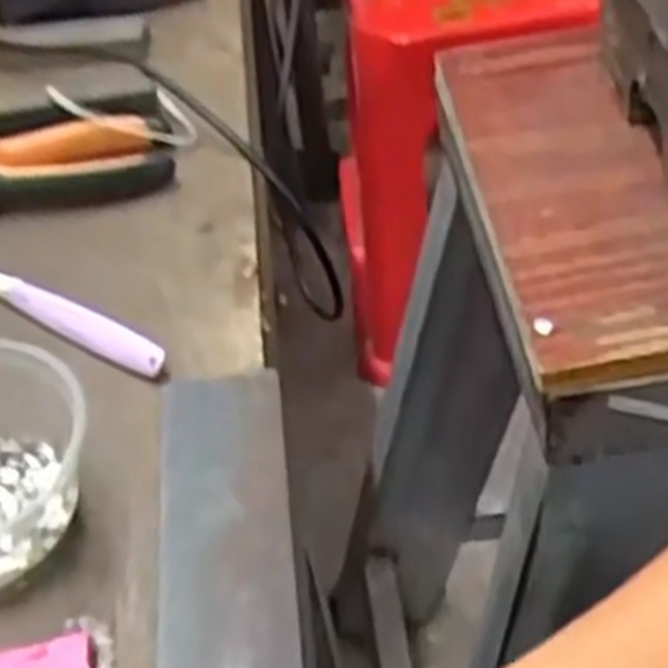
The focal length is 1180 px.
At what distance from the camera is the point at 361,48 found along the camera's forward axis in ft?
4.353

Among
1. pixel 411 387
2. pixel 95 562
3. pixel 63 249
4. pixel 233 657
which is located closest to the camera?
pixel 233 657

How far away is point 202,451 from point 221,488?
0.022 m

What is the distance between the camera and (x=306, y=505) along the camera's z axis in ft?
4.275

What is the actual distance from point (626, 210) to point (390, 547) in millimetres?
550

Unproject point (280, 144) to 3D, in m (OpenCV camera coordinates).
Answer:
(-0.070, -0.251, 1.577)

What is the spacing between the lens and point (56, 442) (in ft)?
1.510

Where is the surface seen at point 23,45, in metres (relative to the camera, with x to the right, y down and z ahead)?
(-0.185, -0.173, 0.719)

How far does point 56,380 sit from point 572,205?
297 millimetres

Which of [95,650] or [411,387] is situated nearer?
[95,650]

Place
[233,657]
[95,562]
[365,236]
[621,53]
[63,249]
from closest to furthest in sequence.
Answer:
[233,657], [95,562], [63,249], [621,53], [365,236]

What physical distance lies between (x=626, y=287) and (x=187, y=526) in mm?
250

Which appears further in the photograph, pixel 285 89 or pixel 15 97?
pixel 285 89

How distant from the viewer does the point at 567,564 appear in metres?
0.616

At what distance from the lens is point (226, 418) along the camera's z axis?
0.474 metres

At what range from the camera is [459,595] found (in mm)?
1225

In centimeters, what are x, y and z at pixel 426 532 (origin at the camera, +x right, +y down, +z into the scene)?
(8.4, 18.1, 106.6)

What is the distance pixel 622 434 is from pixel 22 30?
426 millimetres

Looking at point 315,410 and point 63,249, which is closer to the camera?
point 63,249

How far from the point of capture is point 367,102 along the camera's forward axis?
4.486ft

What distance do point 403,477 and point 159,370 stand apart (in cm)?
52.0

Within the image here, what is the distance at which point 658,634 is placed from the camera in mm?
320

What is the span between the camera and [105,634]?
414 mm
